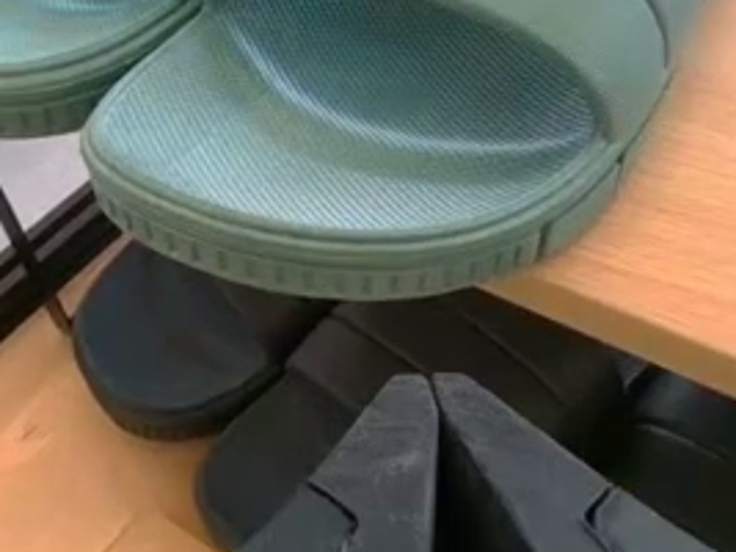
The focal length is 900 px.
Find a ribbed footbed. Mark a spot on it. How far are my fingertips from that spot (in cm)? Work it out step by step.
Where the fingertips would meet: pixel (432, 415), depth ≈ 11.0 cm
Ribbed footbed: pixel (337, 114), depth ≈ 18.8 cm
Ahead = object depth - fingertip depth = 18.8 - 11.0 = 7.8 cm
Right of the fingertips ≈ -1.3 cm
Down from the fingertips ≈ -5.0 cm
Straight-line distance = sqrt(ahead^2 + right^2 + down^2) = sqrt(7.8^2 + (-1.3)^2 + (-5.0)^2) = 9.4 cm
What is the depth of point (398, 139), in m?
0.181
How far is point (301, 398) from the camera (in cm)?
31.6
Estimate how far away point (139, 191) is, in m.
0.172
